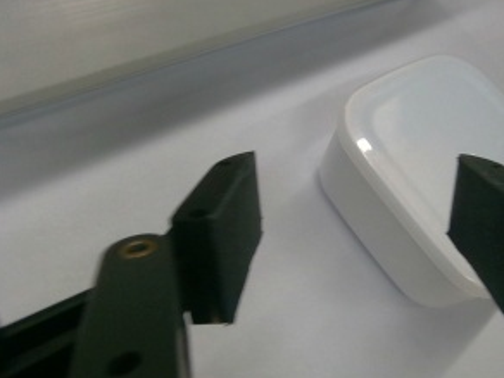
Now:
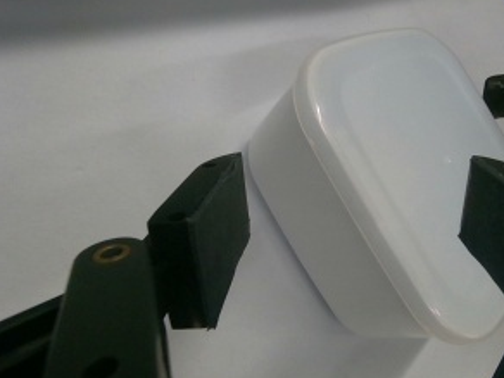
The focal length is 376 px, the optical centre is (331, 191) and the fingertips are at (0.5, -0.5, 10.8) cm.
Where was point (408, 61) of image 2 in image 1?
[432, 83]
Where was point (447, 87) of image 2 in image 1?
[474, 97]
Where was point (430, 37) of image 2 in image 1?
[454, 58]
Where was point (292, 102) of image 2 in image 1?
[338, 133]
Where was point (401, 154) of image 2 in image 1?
[428, 158]
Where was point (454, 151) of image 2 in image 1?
[484, 149]
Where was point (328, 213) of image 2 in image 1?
[378, 210]
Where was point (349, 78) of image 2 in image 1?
[378, 107]
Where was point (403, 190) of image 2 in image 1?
[432, 185]
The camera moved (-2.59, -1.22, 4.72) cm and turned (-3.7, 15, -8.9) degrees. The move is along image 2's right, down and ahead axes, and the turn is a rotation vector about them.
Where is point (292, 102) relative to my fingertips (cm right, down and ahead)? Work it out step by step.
In image 1: (338, 133)
Lens distortion: small
Corrected for the turn = (338, 133) rotated by (3.7, -15, 8.9) degrees = (249, 100)
Disparity in x = 249 - 292 = -43 px
Pixels from centre = 249 - 331 = -82 px
Depth = (focal length * move right - pixels from centre * move ahead) / disparity = (376 * (-2.59) - (-82) * 4.72) / (-43) = (-973.84 - (-387.04)) / (-43) = -586.8 / (-43) = 13.6 cm
Right of the camera = (x - centre x) * depth / focal length = (292 - 331) * 13.6 / 376 = -1.4 cm
Down from the camera = (y - centre y) * depth / focal length = (102 - 191) * 13.6 / 376 = -3.2 cm
From the fingertips = (right, down, depth) - fingertips = (-1.4, -3.2, 13.6) - (0.5, -0.5, 10.8) = (-1.9, -2.7, 2.8) cm
Would closing now pinch that exact spot? no
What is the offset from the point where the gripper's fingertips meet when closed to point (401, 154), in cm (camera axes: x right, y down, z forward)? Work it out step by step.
In image 1: (428, 158)
Lens distortion: small
Corrected for the turn = (428, 158) rotated by (3.7, -15, 8.9) degrees = (334, 142)
Disparity in x = 334 - 401 = -67 px
Pixels from centre = 334 - 331 = 3 px
Depth = (focal length * move right - pixels from centre * move ahead) / disparity = (376 * (-2.59) - 3 * 4.72) / (-67) = (-973.84 - 14.16) / (-67) = -988 / (-67) = 14.7 cm
Right of the camera = (x - centre x) * depth / focal length = (401 - 331) * 14.7 / 376 = 2.7 cm
Down from the camera = (y - centre y) * depth / focal length = (154 - 191) * 14.7 / 376 = -1.4 cm
From the fingertips = (right, down, depth) - fingertips = (2.7, -1.4, 14.7) - (0.5, -0.5, 10.8) = (2.2, -0.9, 3.9) cm
Would closing now pinch that exact spot? no
